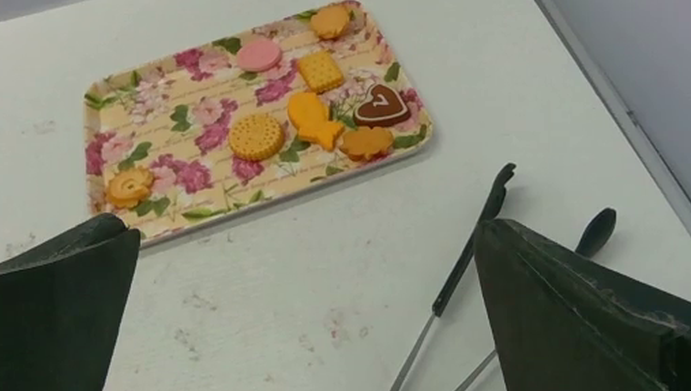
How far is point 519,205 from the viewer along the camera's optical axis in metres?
0.458

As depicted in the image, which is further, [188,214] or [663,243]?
[188,214]

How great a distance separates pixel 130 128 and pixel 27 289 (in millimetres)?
491

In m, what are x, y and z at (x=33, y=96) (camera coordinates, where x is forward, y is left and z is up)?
(0.603, 0.331, 0.105)

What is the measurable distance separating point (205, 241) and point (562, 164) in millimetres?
290

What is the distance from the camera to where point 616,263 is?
42.3 cm

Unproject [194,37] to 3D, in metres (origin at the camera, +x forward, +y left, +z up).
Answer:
(0.623, 0.164, 0.171)

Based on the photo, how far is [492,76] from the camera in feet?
1.755

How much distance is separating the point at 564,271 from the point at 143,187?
453 mm

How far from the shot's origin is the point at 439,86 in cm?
53.6

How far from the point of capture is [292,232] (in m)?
0.469

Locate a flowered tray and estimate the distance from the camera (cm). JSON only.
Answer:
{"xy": [177, 119], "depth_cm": 55.1}

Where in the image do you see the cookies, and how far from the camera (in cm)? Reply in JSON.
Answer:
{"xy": [256, 136], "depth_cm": 51.0}

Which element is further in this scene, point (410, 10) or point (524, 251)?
point (410, 10)

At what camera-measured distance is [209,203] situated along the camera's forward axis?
1.611 ft

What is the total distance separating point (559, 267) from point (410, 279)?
33.3 centimetres

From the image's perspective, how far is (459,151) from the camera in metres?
0.493

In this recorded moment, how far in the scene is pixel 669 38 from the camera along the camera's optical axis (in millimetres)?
461

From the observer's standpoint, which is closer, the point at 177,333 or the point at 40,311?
the point at 40,311
